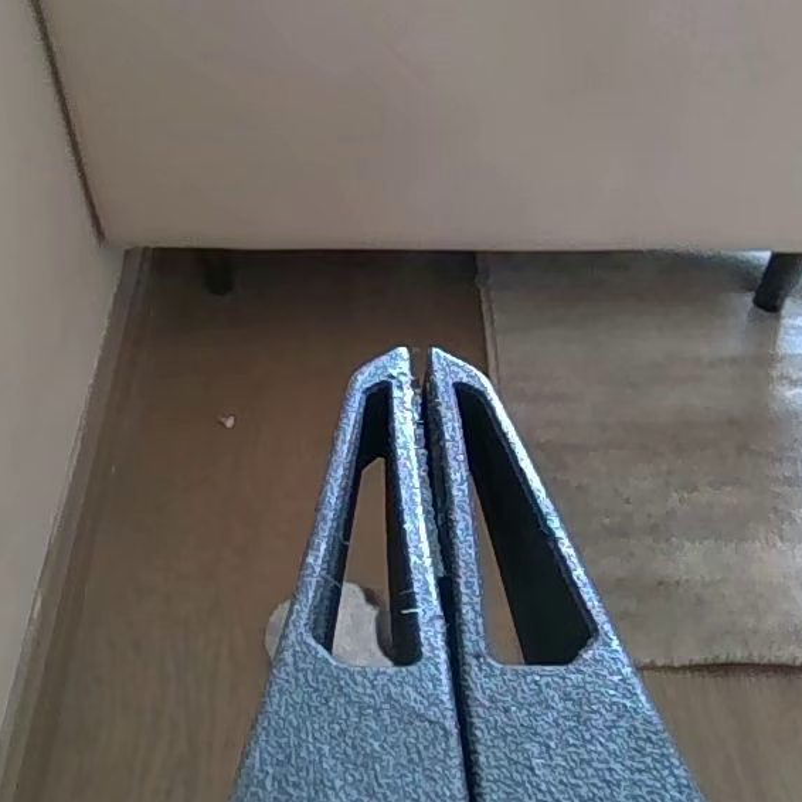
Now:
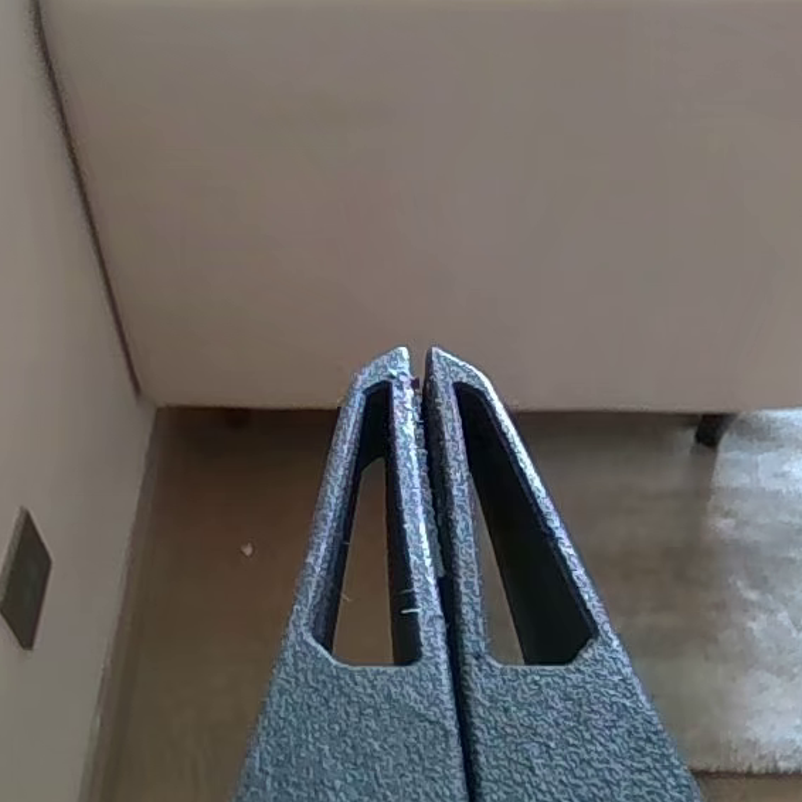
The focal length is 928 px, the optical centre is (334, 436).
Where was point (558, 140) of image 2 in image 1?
out of view
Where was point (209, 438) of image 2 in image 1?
[187, 302]
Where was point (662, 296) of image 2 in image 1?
[734, 80]
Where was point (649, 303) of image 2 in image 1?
[718, 90]
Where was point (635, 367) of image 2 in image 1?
[695, 186]
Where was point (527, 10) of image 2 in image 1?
out of view
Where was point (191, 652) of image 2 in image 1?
[161, 534]
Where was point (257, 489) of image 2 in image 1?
[242, 358]
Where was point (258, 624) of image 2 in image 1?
[242, 502]
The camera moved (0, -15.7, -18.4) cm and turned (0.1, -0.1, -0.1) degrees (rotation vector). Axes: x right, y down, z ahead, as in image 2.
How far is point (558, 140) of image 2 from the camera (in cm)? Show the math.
Match in image 1: out of view, so can't triangulate
Estimated depth ≈ 82.4 cm
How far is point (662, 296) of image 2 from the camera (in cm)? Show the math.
Match in image 1: (734, 80)
Lens distortion: small
Corrected for the turn = (734, 80) rotated by (-0.1, 0.1, 0.1) degrees = (736, 82)
Disparity in y = 82 − 296 = -214 px
Pixels from centre = 82 − 436 = -354 px
Depth = (focal length × move down − pixels from centre × move ahead) / disparity = (928 × (-15.7) − (-354) × (-18.4)) / (-214) = (-14569.6 − 6513.6) / (-214) = -21083.2 / (-214) = 98.5 cm
